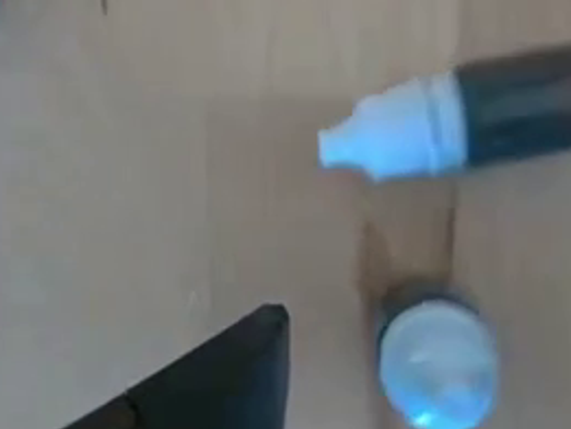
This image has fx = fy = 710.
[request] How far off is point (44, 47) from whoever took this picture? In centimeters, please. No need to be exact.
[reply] 14
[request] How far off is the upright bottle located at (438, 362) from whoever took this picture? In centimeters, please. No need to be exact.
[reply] 10
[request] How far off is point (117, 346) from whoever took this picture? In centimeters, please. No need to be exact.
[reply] 14
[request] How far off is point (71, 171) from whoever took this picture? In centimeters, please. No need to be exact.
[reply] 14
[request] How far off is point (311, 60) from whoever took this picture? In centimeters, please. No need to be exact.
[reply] 14
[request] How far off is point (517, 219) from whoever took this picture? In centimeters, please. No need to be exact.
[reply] 13
